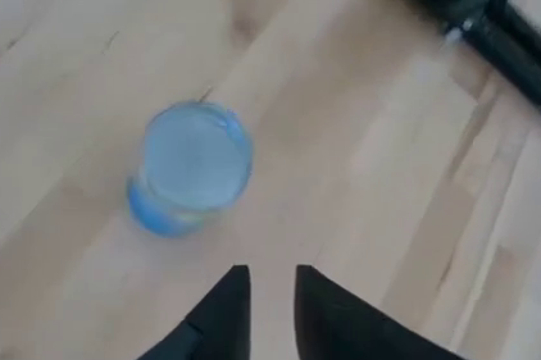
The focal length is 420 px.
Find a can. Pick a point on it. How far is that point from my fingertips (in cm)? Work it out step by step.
Where the fingertips would meet: at (266, 293), depth ≈ 10.9 cm
Can: at (189, 165), depth ≈ 24.5 cm
Forward = object depth − fingertip depth = 24.5 − 10.9 = 13.6 cm
Right of the fingertips ≈ -3.2 cm
Down from the fingertips ≈ -5.1 cm
Straight-line distance = √(forward² + right² + down²) = √(13.6² + (-3.2)² + (-5.1)²) = 14.9 cm
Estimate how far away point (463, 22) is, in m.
0.463
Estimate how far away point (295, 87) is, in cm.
39.6
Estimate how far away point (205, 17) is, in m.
0.380
